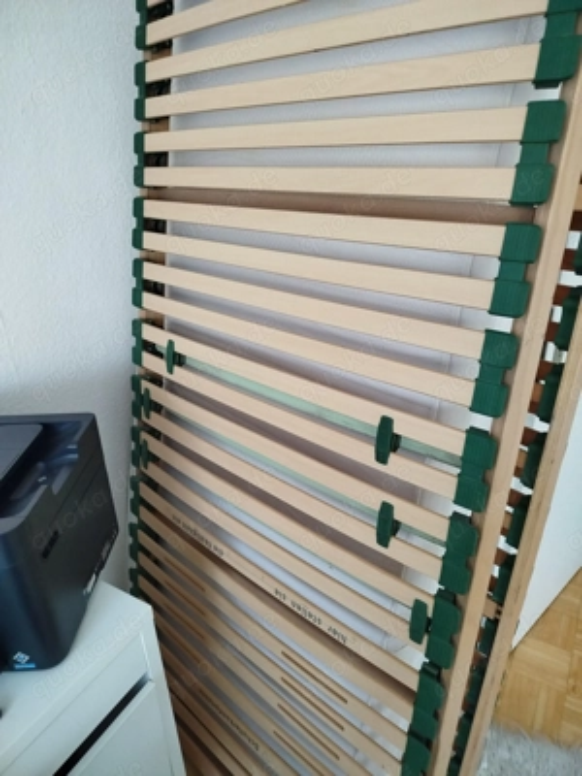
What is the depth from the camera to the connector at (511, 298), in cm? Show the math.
Edges: (512, 280), (505, 316)
Physical span across the line of sight ≈ 4.8 cm
Span in the image = √((512 − 505)² + (316 − 280)²) = 37 px
Focal length ≈ 540 px
Depth = focal length × physical span ÷ span in the image = 540 × 4.8 ÷ 37 = 70.1 cm
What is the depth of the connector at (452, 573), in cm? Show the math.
Edges: (440, 570), (469, 583)
Physical span across the line of sight ≈ 4.8 cm
Span in the image = √((469 − 440)² + (583 − 570)²) = 32 px
Depth = focal length × physical span ÷ span in the image = 540 × 4.8 ÷ 32 = 81.0 cm
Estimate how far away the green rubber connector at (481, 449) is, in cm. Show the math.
Edges: (484, 431), (476, 466)
Physical span across the line of sight ≈ 5.2 cm
Span in the image = √((484 − 476)² + (466 − 431)²) = 36 px
Depth = focal length × physical span ÷ span in the image = 540 × 5.2 ÷ 36 = 78.0 cm
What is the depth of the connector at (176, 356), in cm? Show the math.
Edges: (171, 339), (171, 374)
Physical span across the line of sight ≈ 7.9 cm
Span in the image = 374 − 339 = 35 px
Depth = focal length × physical span ÷ span in the image = 540 × 7.9 ÷ 35 = 121.9 cm
